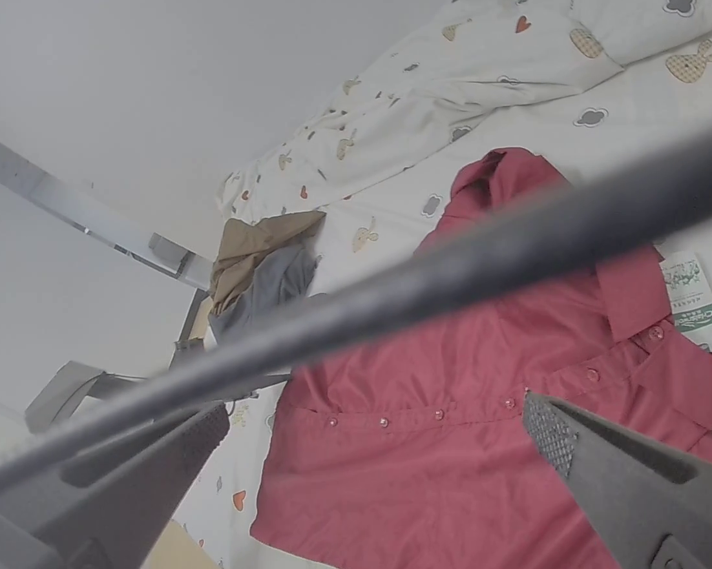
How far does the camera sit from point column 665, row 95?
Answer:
26.3 cm
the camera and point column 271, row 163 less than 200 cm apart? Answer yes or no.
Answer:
yes
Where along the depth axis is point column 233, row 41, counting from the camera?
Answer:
93.6 cm
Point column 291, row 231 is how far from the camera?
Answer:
82.5 cm
